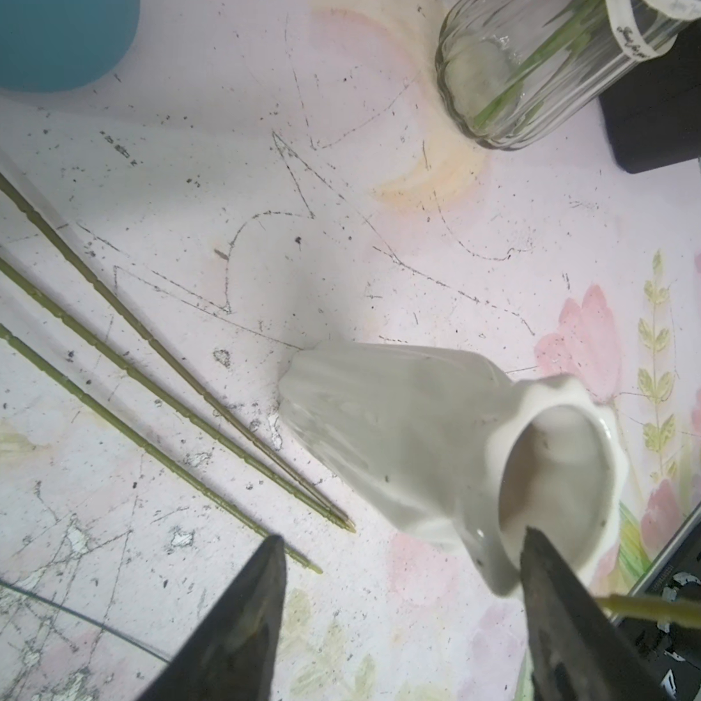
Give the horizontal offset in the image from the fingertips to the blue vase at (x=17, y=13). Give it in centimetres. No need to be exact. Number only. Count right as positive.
-13

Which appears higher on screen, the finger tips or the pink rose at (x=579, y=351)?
the pink rose at (x=579, y=351)

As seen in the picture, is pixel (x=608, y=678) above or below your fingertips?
below

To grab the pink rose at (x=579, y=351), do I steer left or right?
right

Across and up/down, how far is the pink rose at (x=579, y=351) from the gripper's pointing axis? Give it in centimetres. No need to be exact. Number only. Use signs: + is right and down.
(15, 11)

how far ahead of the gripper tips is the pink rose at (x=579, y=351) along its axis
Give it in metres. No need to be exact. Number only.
0.26

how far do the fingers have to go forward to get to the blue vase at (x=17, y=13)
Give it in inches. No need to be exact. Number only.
5

